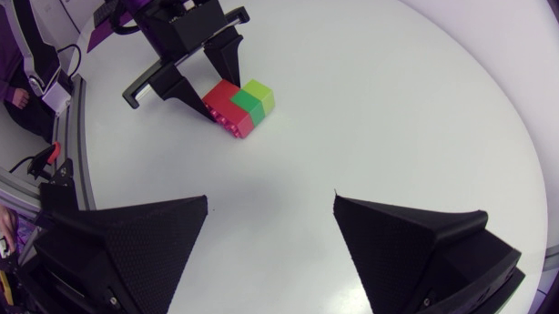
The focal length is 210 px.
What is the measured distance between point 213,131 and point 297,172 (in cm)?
11.4

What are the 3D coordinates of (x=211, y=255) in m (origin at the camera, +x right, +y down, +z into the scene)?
(-0.070, 0.103, 0.191)

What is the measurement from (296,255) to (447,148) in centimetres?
25.4

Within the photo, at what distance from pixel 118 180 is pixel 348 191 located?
11.63 inches

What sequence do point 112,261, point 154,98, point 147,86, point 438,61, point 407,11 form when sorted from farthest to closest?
point 407,11
point 438,61
point 154,98
point 147,86
point 112,261

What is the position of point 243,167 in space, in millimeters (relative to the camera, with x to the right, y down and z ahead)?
(-40, 12, 227)

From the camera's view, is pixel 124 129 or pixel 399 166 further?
pixel 124 129

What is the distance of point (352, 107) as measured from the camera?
254 mm

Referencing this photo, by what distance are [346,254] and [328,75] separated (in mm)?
233

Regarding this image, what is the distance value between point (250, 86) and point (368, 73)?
184 mm

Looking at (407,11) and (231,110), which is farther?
(407,11)

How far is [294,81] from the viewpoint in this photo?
0.273 metres

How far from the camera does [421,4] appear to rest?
372 millimetres

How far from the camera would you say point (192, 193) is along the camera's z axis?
217 millimetres

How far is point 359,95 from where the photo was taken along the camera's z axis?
0.862ft

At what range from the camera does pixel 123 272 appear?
0.136 feet

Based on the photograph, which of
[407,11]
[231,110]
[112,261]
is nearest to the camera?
[112,261]

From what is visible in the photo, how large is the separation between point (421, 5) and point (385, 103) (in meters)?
0.476

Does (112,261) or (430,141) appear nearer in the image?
(112,261)

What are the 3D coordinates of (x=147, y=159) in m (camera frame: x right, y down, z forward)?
(-0.172, 0.005, 0.234)

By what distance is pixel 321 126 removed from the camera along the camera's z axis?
0.245 m

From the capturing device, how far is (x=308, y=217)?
0.205m

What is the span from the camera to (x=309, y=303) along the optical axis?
0.559 ft
